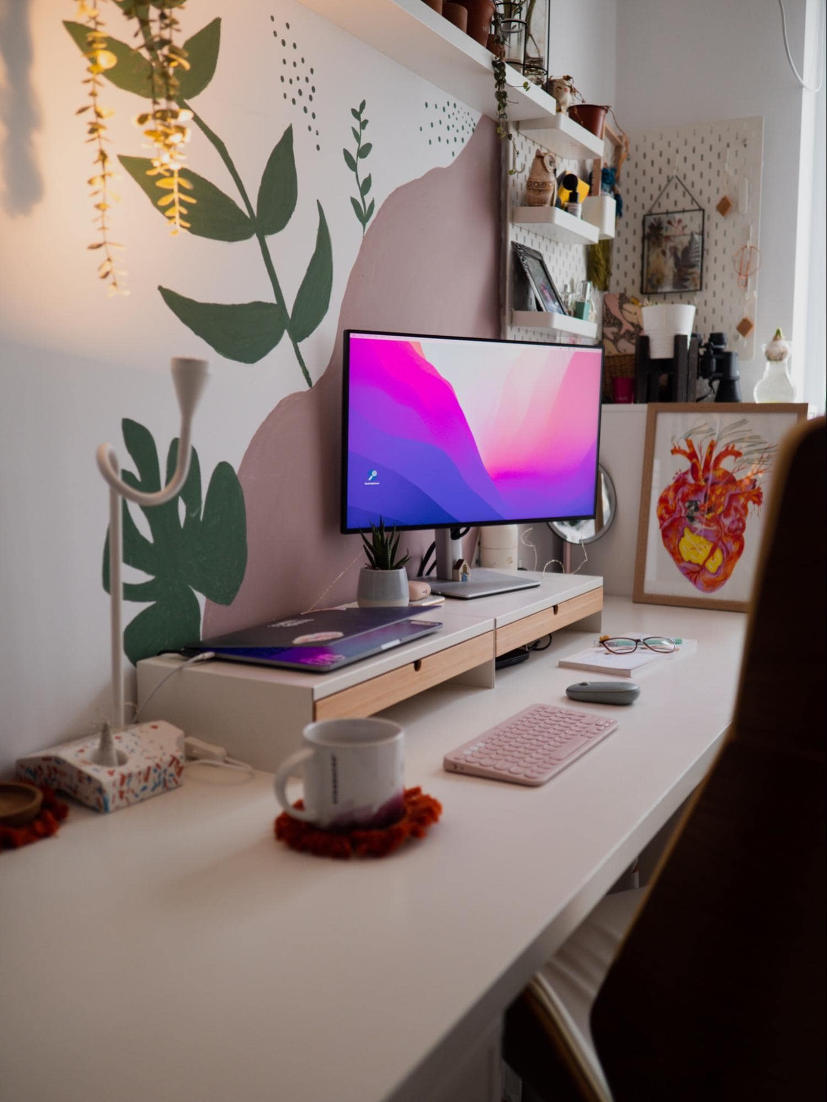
What distance is the white table lamp from the camera at?
A. 5.0 feet
B. 3.0 feet
A
Next: overall length of the orange crocheted coaster at pixel (359, 839).
A. 0.2 feet
B. 0.5 feet
C. 2.1 feet
D. 1.0 feet
B
Next, the distance between the pink keyboard at pixel (530, 744) and the orange crocheted coaster at pixel (359, 839).
A. 0.7 feet
B. 1.7 feet
C. 0.4 feet
D. 1.1 feet
D
Longest side of the white table lamp — how long?
A. 0.5 feet
B. 0.8 feet
C. 1.5 feet
D. 2.8 feet
C
The orange crocheted coaster at pixel (359, 839) or the pink keyboard, which one's closer?
A. the pink keyboard
B. the orange crocheted coaster
B
